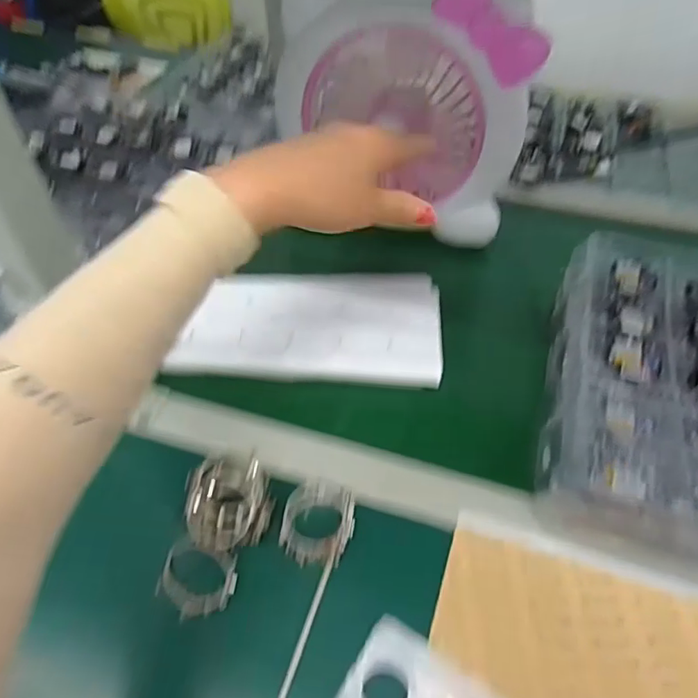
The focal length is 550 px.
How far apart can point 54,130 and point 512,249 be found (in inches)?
24.44

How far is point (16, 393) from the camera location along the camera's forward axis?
0.219 m

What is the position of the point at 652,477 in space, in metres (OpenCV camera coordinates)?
(0.213, 0.090, 0.384)

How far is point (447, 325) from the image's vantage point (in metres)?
0.713

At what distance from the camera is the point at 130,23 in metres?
1.813

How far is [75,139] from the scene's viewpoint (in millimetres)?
719

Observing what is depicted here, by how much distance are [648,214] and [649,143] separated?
6.57 inches

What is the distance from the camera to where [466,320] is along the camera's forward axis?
0.710 m

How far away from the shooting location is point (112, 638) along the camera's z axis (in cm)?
48.3

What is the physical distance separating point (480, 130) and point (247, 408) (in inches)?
13.95

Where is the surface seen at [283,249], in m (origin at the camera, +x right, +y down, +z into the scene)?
(-0.082, -0.124, 0.682)

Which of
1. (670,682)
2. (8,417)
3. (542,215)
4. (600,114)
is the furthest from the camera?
(600,114)

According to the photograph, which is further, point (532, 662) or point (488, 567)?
point (488, 567)

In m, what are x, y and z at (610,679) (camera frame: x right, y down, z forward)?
(0.163, 0.206, 0.342)

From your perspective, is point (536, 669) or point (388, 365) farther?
point (388, 365)

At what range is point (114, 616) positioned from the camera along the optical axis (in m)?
0.488

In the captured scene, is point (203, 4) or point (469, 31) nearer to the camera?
point (469, 31)

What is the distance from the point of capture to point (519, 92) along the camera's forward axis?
1.747 ft

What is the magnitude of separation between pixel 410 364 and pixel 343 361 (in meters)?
0.061

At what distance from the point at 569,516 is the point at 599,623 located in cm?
6.8

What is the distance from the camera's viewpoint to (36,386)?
0.220 meters

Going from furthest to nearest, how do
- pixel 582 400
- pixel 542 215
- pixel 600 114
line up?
pixel 600 114, pixel 542 215, pixel 582 400

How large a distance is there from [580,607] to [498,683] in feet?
0.249
